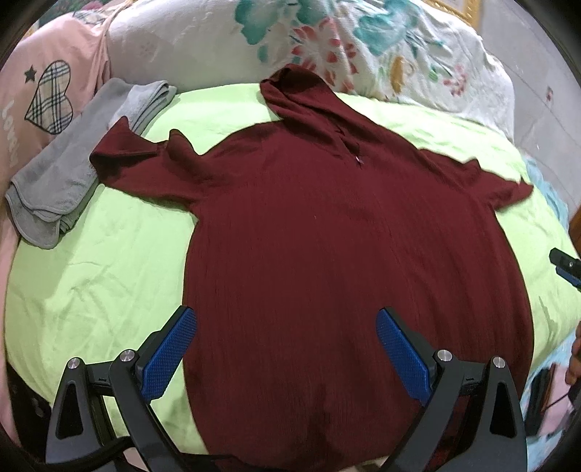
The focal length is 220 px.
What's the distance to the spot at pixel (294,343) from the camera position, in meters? 0.18 m.
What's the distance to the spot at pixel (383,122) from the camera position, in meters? 0.40 m.
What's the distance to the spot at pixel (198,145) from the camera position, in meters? 0.34 m.
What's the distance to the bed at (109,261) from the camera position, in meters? 0.21 m.
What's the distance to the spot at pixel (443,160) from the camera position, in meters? 0.32 m.
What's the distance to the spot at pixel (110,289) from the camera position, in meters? 0.19 m.
